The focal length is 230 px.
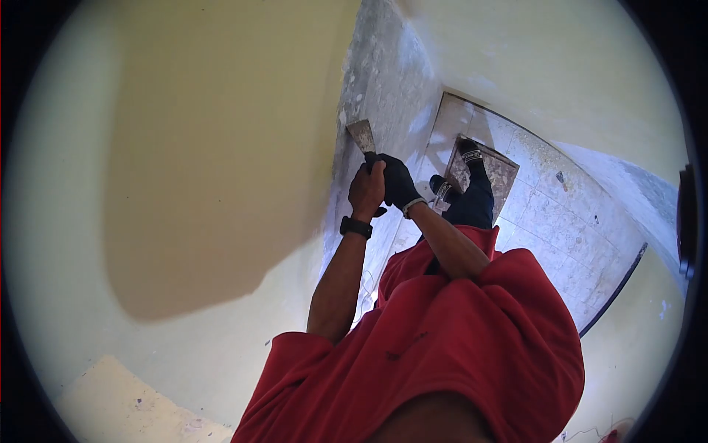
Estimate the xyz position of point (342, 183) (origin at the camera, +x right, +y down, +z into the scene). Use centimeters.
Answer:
(-1.6, -9.0, 53.0)

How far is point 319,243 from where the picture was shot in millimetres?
551

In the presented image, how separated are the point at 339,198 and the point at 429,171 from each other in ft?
5.210

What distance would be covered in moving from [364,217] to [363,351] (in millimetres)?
248

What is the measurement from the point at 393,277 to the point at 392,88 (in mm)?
503

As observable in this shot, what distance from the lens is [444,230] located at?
14.54 inches

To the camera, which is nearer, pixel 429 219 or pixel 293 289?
pixel 429 219

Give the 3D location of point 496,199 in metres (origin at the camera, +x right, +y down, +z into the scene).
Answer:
(0.798, -0.125, 1.032)

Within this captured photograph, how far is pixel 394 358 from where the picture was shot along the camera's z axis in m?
0.227

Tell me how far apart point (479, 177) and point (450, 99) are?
0.969m

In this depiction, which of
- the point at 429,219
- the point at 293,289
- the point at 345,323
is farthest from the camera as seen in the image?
the point at 293,289

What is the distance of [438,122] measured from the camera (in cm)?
164.5

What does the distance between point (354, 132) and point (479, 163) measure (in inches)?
33.61

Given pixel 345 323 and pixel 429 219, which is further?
pixel 429 219

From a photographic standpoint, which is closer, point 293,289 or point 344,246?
point 344,246

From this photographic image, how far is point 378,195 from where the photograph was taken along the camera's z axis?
422 mm

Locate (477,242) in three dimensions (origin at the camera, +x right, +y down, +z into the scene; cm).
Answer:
(29.8, 4.8, 46.6)

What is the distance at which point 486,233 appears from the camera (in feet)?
1.553

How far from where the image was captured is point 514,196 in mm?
1538

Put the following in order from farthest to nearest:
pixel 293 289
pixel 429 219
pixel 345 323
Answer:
1. pixel 293 289
2. pixel 429 219
3. pixel 345 323

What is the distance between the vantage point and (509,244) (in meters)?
1.728

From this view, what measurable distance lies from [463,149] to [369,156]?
826mm

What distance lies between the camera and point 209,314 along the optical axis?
31.0cm
